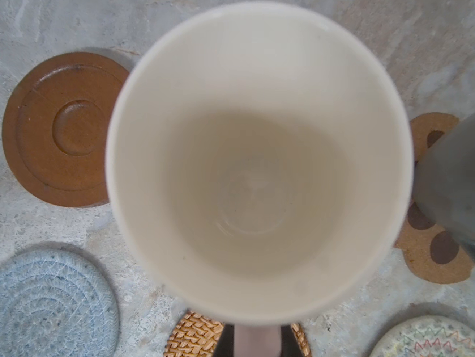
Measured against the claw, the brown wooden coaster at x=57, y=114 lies left.
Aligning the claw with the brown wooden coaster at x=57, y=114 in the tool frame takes 144 millimetres to the left and 56 millimetres up.
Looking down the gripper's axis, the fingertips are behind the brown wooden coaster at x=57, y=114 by 131 millimetres.
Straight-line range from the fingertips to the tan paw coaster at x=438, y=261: 161 millimetres.
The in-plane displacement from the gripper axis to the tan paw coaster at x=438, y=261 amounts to 139 millimetres to the right and 32 millimetres down.
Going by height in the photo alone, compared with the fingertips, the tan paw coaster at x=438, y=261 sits higher.
